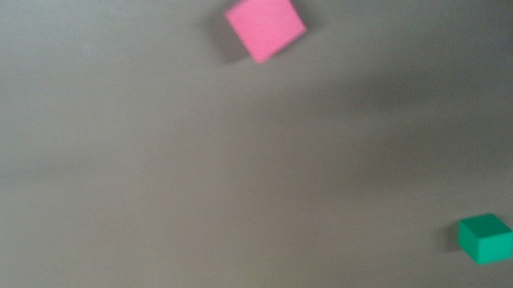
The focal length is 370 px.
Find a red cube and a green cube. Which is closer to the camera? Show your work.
Red cube: at (266, 21), depth: about 37.0 cm
Green cube: at (486, 238), depth: about 52.2 cm
Depths: 37.0 < 52.2
Answer: red cube
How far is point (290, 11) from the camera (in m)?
0.37
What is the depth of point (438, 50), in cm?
44.6
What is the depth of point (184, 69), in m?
0.45
